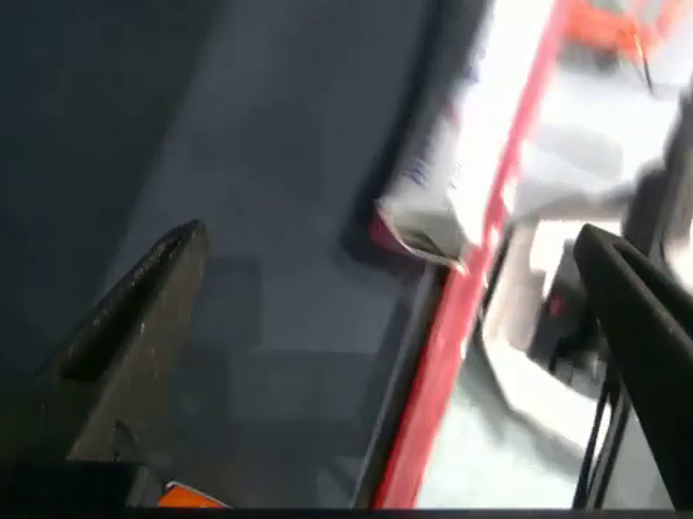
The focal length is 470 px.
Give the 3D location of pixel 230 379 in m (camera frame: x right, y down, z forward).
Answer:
(-0.053, 0.055, 0.216)

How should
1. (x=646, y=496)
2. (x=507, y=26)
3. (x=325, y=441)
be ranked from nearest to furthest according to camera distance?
(x=325, y=441) → (x=507, y=26) → (x=646, y=496)

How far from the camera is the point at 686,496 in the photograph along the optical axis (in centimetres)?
8.1

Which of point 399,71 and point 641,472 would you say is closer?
point 399,71

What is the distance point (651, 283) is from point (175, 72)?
0.240 meters

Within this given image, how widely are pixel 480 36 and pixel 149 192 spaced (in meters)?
0.187

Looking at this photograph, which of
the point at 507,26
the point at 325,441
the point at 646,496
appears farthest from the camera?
the point at 646,496

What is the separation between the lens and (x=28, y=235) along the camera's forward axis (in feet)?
0.776

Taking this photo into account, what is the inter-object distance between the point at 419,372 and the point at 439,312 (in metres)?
0.029

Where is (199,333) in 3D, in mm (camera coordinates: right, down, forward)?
(-68, 35, 221)

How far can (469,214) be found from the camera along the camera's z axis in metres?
0.227

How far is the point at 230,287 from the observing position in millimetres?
224

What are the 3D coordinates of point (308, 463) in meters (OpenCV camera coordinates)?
(-0.017, 0.090, 0.207)

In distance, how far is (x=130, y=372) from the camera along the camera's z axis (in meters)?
0.083

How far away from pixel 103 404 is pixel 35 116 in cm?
23.8

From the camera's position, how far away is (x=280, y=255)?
8.87 inches

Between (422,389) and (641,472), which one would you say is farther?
(641,472)

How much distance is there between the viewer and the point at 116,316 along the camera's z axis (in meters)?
0.092

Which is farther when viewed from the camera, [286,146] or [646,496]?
[646,496]

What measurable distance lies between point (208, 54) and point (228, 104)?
33 millimetres

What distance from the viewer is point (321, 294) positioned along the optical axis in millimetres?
220

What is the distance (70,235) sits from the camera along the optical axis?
0.771ft

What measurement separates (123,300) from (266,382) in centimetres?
13.0
